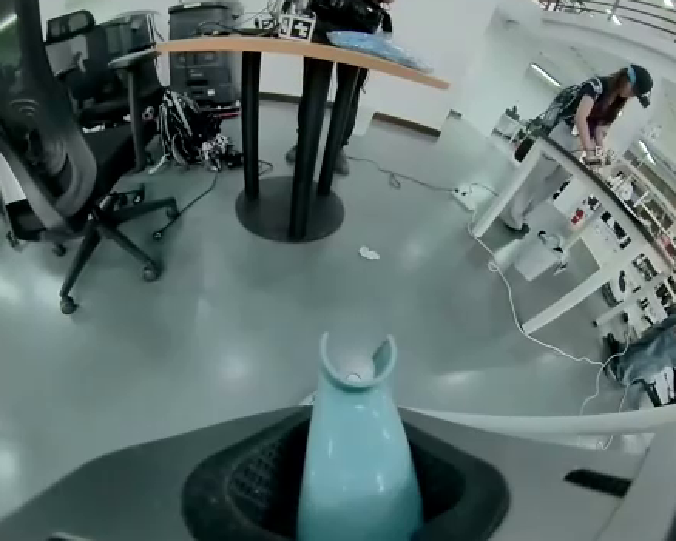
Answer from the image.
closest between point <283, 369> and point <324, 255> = point <283, 369>
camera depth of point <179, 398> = 58.3cm
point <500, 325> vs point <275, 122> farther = point <275, 122>
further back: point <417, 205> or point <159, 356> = point <417, 205>
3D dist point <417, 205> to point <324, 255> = 84.9cm
